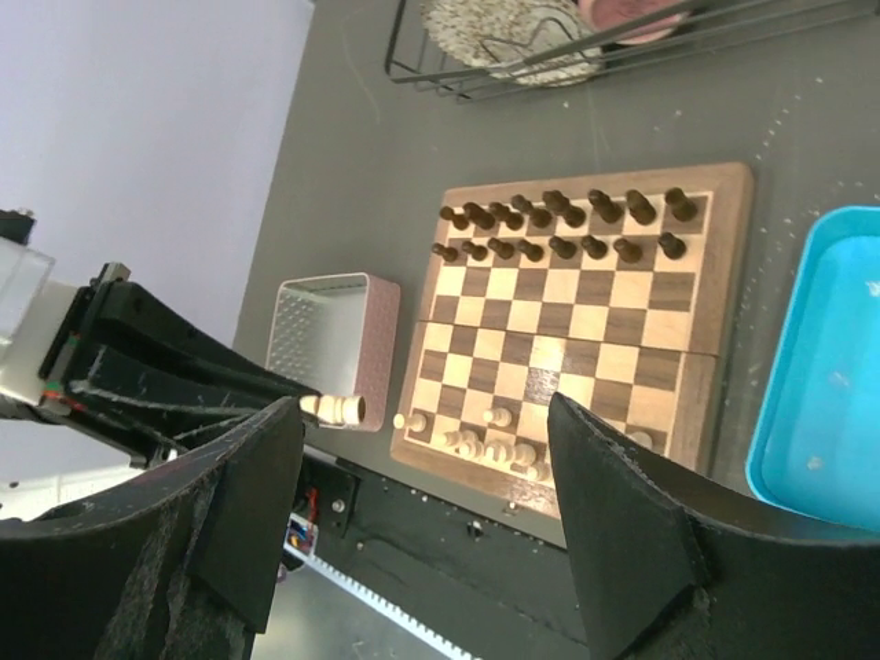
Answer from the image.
<question>How far is the blue tray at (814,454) from where the picture was taken?
[1] 0.640 m
[2] 0.344 m</question>
<answer>2</answer>
<question>Along the gripper's pointing direction, would the board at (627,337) lie beyond a 0.4 m advance?
[1] Yes
[2] No</question>
<answer>2</answer>
<question>By how much, and which way, is the blue tray off to the side of the gripper?
[1] 0.246 m right
[2] 0.246 m left</question>
<answer>1</answer>
<question>How far should you strafe to line up with the board?
[1] 0.149 m right
[2] 0.149 m left</question>
<answer>1</answer>
